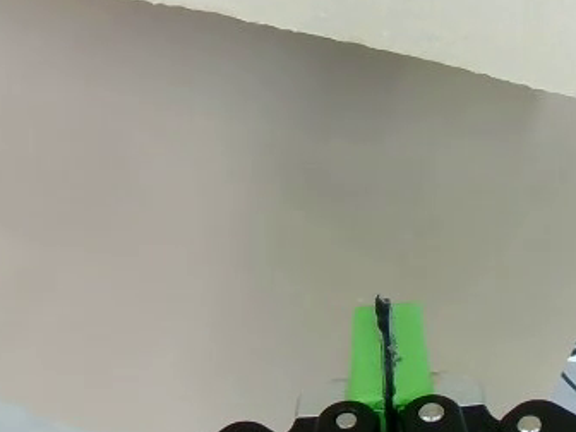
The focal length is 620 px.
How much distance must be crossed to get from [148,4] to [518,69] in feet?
0.733

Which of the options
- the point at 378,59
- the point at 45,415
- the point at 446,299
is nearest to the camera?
the point at 378,59

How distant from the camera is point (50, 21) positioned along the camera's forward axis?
1.169 ft

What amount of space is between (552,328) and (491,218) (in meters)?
0.101

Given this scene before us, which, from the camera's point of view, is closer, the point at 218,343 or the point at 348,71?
the point at 348,71

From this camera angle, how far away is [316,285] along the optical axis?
16.05 inches

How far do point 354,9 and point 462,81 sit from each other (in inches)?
5.75

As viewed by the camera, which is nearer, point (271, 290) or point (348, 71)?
point (348, 71)

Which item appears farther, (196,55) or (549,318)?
(549,318)

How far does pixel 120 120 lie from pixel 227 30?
88 millimetres

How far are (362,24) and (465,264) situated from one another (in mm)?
214

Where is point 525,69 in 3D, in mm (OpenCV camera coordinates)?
(95, -58, 232)

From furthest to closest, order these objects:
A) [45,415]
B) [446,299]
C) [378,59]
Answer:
[45,415] → [446,299] → [378,59]

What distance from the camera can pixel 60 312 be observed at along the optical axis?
1.424ft

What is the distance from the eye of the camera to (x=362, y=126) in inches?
14.41

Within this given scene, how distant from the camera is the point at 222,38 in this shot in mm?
354

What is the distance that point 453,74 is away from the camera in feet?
1.152

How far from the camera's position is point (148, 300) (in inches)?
16.64

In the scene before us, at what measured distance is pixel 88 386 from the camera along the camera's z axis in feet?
1.502

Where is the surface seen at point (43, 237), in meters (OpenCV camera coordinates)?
(-0.170, 0.017, 0.412)

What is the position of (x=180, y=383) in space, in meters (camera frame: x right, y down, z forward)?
(-0.080, 0.125, 0.447)

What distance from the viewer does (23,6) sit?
0.354 meters

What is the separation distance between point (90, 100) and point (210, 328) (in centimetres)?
17.3
